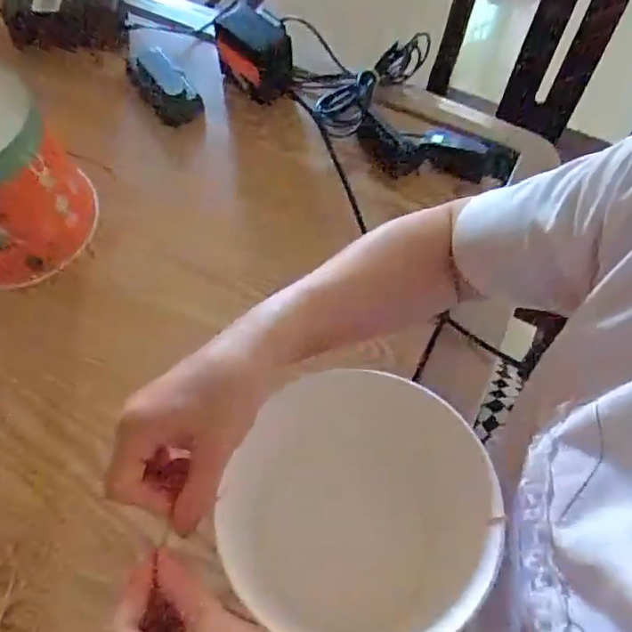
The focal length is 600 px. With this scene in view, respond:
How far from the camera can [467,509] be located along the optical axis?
18.96 inches

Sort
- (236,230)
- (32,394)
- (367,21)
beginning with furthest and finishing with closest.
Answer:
(367,21) > (236,230) > (32,394)

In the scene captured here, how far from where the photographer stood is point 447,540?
47.7cm

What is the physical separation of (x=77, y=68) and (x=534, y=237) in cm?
60.0

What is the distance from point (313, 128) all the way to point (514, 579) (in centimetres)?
47.2

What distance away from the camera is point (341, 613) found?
17.84 inches

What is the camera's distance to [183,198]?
0.62m

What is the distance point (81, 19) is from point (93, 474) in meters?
0.52

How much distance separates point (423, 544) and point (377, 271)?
222 millimetres

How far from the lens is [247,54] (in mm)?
655

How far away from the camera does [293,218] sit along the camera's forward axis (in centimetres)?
63.8

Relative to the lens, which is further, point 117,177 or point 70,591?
point 117,177

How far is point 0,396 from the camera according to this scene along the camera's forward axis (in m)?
0.51

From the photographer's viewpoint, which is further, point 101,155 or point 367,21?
point 367,21

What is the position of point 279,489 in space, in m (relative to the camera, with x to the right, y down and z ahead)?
(-0.029, 0.138, 0.482)

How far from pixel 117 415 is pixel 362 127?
0.38 m

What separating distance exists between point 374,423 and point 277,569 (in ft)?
0.45

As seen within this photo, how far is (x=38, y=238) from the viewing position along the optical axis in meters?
0.54

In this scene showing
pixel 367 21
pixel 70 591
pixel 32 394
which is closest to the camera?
pixel 70 591

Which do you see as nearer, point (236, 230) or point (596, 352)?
point (596, 352)

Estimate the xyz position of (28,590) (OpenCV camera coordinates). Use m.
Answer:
(-0.205, 0.195, 0.430)

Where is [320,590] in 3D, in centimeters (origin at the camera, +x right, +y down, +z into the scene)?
(0.3, 20.9, 45.9)

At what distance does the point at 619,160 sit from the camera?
326 mm
